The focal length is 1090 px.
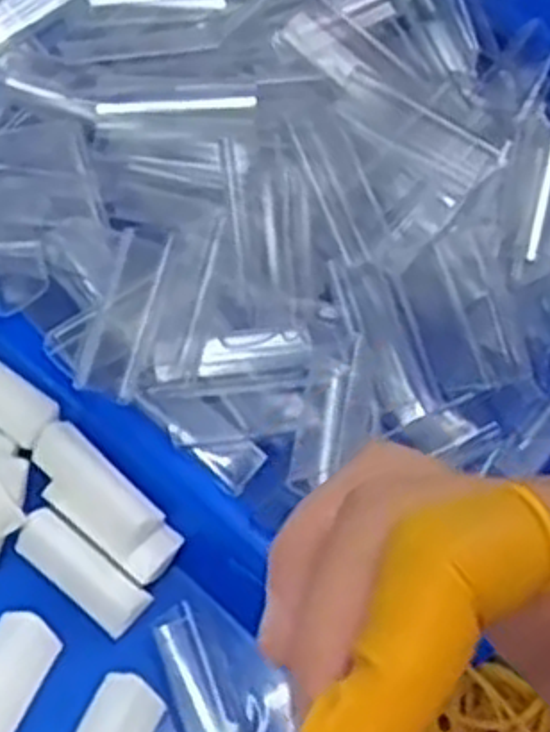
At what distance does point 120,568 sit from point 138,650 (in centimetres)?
2.6

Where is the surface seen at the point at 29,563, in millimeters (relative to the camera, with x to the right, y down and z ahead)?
(-80, 64, 353)

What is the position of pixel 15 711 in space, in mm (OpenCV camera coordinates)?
(-78, 103, 327)

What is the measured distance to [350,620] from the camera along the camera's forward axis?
0.190 metres

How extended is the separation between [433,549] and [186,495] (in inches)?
6.97

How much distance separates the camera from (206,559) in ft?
1.166

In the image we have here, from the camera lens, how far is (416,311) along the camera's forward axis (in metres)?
0.375

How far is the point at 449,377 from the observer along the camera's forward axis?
38.0 centimetres

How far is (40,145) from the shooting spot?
0.409 metres

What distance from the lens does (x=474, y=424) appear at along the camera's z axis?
1.272ft

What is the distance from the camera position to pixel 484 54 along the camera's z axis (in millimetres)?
433

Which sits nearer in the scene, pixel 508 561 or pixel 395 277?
pixel 508 561

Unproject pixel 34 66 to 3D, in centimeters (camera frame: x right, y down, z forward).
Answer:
(-9.2, -11.5, 40.6)

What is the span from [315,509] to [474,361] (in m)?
0.169

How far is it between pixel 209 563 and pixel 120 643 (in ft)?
0.123

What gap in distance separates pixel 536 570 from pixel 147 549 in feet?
0.614

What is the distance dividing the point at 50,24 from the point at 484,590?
299 mm

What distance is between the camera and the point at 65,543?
34.5 cm

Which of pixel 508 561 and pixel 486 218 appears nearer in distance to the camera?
pixel 508 561

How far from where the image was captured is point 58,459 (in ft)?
1.159
